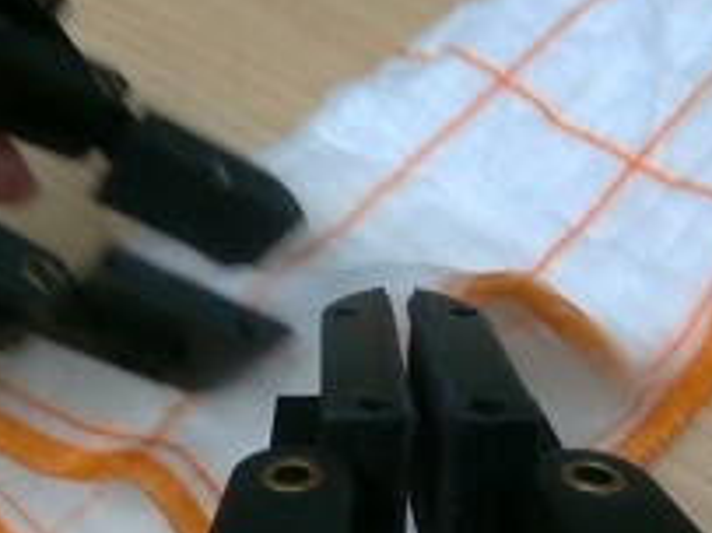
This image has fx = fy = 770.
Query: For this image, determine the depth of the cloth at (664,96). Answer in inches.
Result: 8.4 in
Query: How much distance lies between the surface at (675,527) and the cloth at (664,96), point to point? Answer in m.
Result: 0.176 m
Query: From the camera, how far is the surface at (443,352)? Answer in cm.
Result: 8.6 cm
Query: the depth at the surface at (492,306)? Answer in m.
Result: 0.177 m
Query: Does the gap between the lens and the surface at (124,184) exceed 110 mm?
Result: Yep
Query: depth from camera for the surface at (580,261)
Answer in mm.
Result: 185 mm
